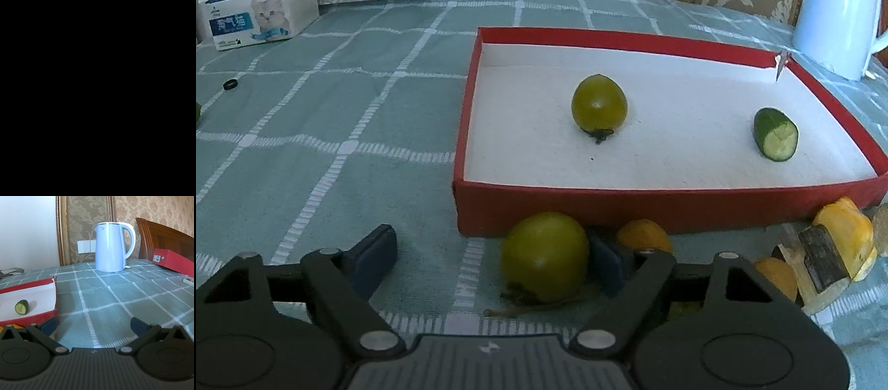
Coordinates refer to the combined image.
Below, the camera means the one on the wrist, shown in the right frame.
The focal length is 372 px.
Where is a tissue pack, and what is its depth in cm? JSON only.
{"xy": [260, 11], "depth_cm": 36.2}
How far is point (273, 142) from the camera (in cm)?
22.3
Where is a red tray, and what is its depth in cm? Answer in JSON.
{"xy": [641, 205], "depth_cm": 14.9}
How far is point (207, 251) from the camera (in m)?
0.146
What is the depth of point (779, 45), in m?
0.428
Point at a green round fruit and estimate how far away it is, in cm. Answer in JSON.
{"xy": [599, 107], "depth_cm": 21.2}
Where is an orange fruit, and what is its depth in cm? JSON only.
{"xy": [644, 234], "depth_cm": 13.9}
